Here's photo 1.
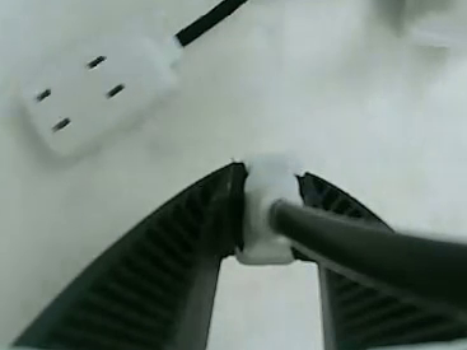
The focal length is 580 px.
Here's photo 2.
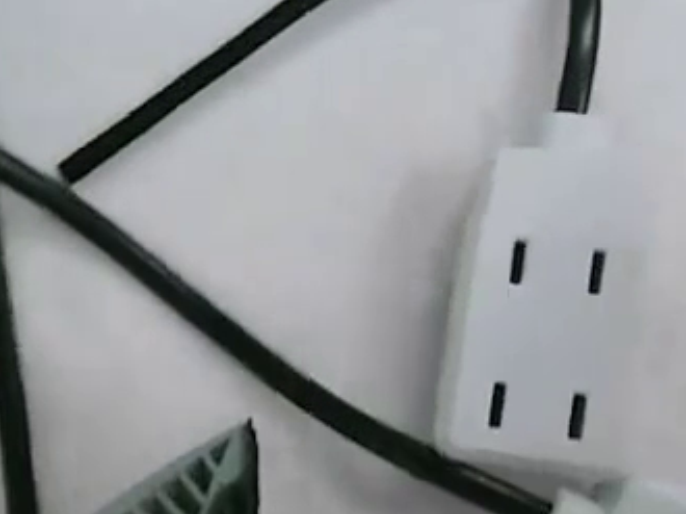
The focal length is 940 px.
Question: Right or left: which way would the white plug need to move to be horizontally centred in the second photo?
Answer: left

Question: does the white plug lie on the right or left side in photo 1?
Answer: left

